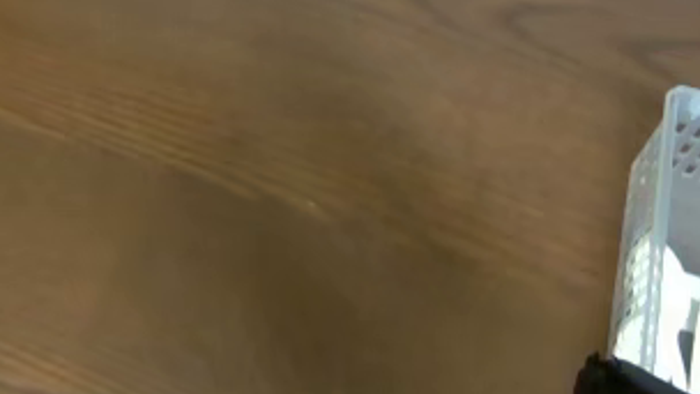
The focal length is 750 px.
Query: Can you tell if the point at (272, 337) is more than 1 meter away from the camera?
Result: no
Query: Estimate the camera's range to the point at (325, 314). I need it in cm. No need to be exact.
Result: 54 centimeters
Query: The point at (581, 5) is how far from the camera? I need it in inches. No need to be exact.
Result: 28 inches
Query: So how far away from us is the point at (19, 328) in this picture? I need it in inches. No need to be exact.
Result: 20 inches
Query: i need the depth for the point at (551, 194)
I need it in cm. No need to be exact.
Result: 61 centimeters
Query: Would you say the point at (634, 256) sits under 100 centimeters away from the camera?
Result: yes
